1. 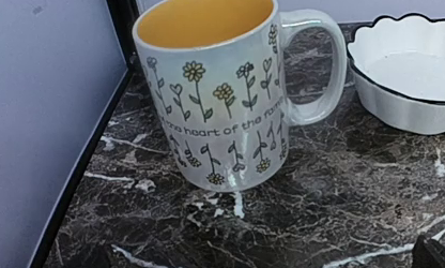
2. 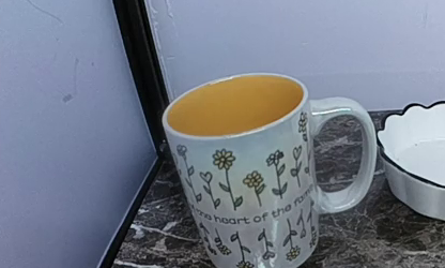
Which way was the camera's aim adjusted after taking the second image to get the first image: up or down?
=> Down
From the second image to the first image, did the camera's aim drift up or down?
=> Down
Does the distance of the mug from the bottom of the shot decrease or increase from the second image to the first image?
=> Increase
